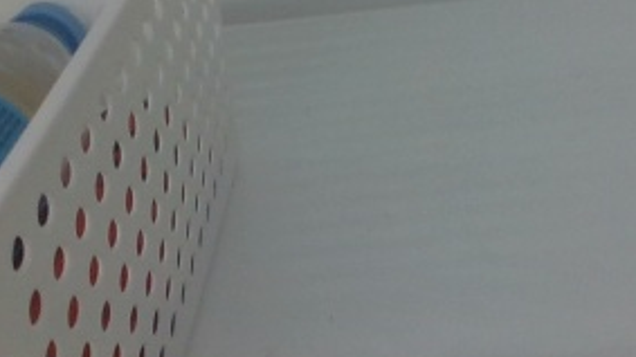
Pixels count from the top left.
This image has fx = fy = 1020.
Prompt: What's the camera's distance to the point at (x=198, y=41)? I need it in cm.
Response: 38.7 cm

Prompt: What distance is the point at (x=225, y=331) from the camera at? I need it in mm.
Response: 397 mm

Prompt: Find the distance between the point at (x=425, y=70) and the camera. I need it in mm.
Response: 522 mm

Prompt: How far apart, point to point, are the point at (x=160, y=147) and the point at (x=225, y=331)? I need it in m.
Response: 0.094 m

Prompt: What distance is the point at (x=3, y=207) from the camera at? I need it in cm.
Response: 21.4 cm

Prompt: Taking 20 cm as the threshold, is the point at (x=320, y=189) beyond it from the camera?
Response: yes

